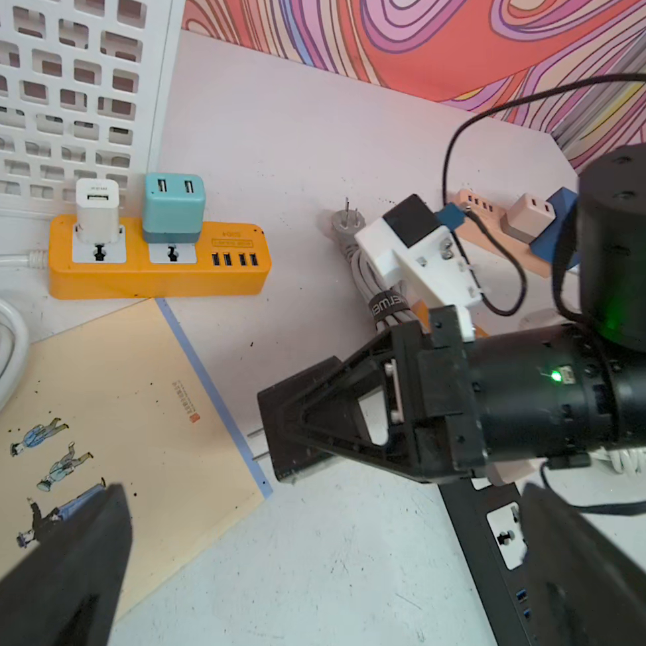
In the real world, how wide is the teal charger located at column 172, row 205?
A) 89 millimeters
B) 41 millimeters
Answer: B) 41 millimeters
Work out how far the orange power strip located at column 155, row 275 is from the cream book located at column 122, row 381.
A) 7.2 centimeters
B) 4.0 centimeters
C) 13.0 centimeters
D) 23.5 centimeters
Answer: A) 7.2 centimeters
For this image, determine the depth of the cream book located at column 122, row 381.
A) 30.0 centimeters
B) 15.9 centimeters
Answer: A) 30.0 centimeters
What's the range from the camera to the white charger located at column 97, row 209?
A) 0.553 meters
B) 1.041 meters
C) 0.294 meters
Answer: C) 0.294 meters
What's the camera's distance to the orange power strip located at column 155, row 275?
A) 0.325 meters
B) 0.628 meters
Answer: A) 0.325 meters
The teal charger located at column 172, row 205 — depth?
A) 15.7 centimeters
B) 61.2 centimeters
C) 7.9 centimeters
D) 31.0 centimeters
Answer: D) 31.0 centimeters
